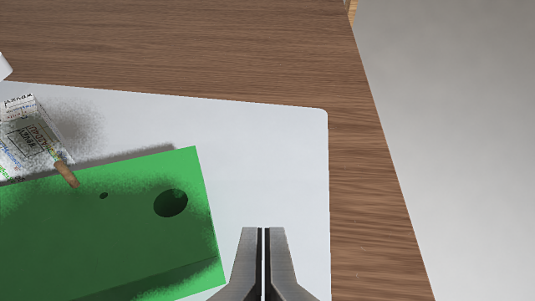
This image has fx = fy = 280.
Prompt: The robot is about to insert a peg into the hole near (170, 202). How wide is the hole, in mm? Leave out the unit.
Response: 23

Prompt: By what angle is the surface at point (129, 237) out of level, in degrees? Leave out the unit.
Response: 0

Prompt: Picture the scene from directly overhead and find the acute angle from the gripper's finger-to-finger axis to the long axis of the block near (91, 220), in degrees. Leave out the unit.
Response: 18

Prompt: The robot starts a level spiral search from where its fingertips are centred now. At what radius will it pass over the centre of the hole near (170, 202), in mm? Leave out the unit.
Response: 90

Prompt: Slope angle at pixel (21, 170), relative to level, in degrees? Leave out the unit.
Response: 90

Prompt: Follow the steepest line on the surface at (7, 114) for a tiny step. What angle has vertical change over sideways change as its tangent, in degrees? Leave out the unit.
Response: 0

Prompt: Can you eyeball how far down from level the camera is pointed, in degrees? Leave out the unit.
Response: 46

